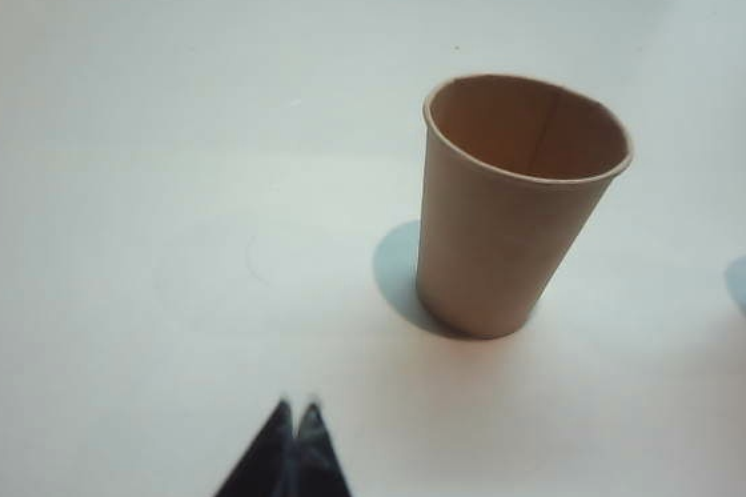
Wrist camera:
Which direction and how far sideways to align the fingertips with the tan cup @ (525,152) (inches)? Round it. 3 in to the right
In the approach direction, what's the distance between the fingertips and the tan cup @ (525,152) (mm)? approximately 171 mm
